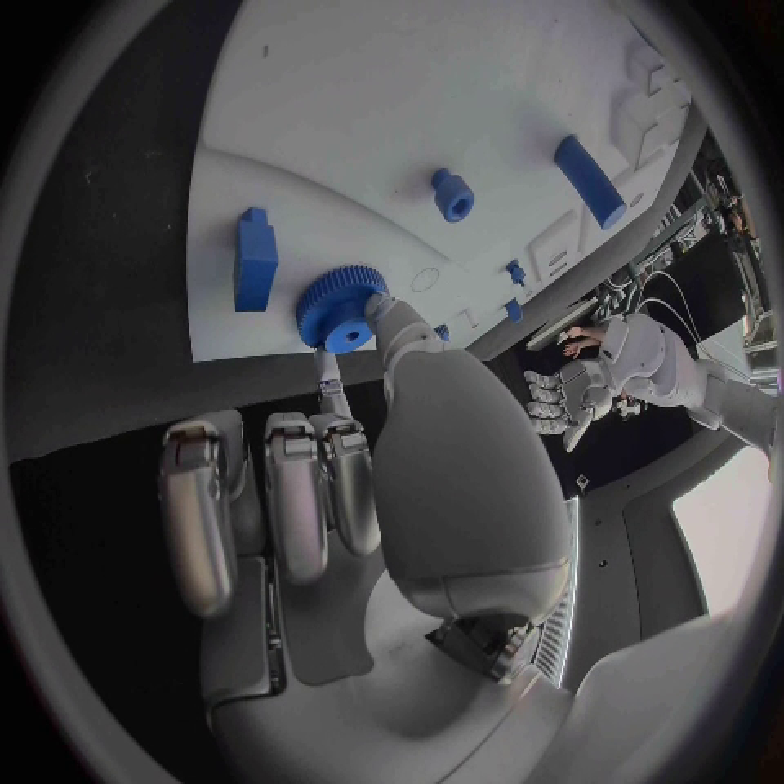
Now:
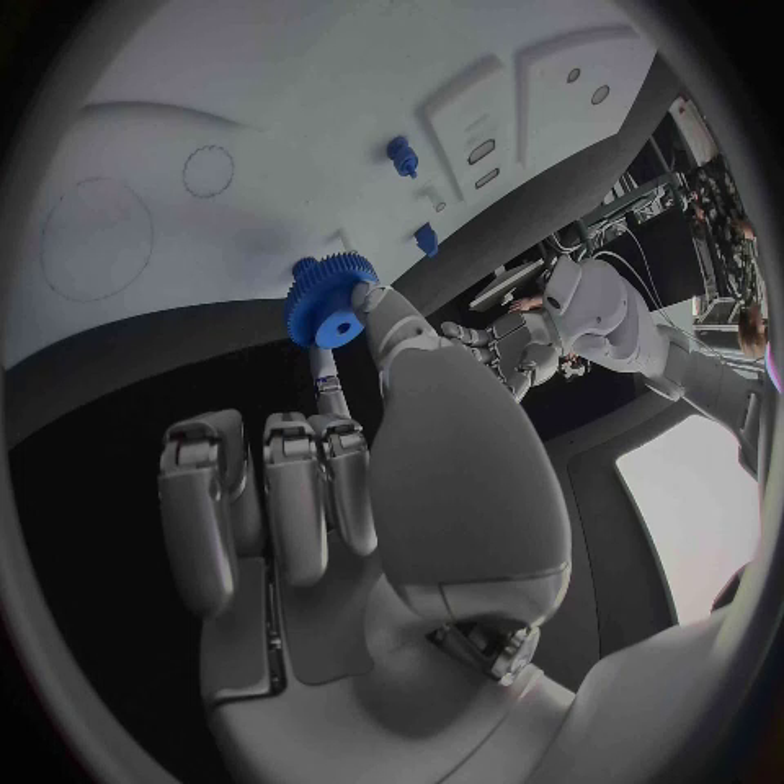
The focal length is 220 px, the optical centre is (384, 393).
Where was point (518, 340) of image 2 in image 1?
[580, 384]
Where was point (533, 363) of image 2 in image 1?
[593, 402]
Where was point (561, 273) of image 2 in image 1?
[613, 329]
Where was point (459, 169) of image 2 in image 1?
[542, 267]
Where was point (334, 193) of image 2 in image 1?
[471, 288]
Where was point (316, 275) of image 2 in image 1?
moved
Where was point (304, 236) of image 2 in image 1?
[445, 311]
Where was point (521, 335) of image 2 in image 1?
[583, 380]
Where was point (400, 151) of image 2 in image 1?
[514, 266]
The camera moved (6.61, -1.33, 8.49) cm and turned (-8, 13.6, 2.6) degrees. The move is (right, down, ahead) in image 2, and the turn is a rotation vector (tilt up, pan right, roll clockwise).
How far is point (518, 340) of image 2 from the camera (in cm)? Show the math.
Same point in image 1: (580, 384)
Lens distortion: too large to triangulate
Depth ~ 26.3 cm
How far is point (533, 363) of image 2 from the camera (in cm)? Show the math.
Same point in image 1: (593, 402)
Lens distortion: too large to triangulate
Depth ~ 21.6 cm
